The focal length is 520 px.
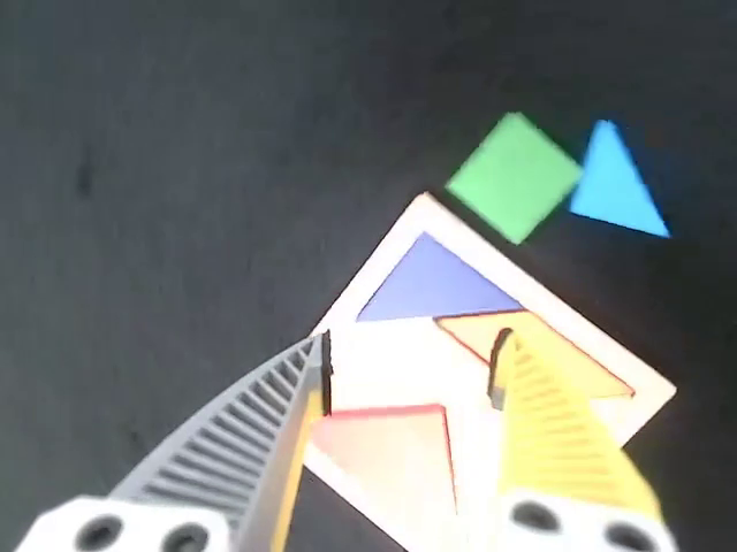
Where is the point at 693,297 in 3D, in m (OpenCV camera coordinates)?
(0.123, 0.010, 0.192)

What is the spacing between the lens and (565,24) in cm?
19.0

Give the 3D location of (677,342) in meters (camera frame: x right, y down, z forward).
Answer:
(0.119, 0.027, 0.194)

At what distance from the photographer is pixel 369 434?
223mm

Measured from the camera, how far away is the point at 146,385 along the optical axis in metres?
0.250

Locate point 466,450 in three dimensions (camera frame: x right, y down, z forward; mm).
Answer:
(45, 74, 214)

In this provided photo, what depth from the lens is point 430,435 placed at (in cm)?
21.7

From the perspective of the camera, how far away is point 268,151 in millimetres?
221

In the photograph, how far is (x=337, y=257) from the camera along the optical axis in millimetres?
220

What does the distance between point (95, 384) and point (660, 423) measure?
0.249 meters

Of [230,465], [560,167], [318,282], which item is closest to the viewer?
[230,465]

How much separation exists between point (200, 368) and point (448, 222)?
0.431 ft

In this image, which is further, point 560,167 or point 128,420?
point 128,420

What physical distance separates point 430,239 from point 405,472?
0.099 m

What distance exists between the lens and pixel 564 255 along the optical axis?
0.200m

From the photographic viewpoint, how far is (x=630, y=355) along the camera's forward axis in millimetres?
194

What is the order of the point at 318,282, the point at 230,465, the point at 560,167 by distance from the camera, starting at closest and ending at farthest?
the point at 230,465 < the point at 560,167 < the point at 318,282

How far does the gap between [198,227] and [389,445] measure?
0.126 m

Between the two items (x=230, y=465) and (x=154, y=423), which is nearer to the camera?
(x=230, y=465)

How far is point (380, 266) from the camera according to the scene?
21.1 cm

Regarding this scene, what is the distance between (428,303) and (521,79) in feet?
0.298

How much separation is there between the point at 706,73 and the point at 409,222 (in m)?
0.116
